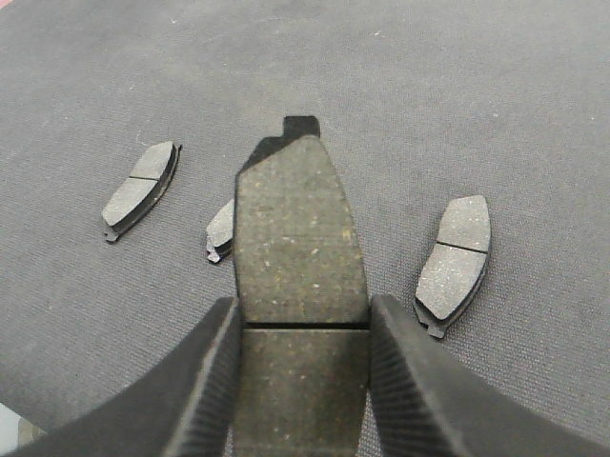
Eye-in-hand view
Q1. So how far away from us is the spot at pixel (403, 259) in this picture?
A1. 12.8 inches

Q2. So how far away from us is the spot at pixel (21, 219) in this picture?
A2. 16.9 inches

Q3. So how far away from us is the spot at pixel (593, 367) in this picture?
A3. 10.2 inches

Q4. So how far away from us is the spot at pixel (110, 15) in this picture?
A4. 26.5 inches

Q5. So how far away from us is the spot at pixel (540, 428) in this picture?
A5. 2.5 inches

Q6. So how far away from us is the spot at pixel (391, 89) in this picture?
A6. 17.7 inches

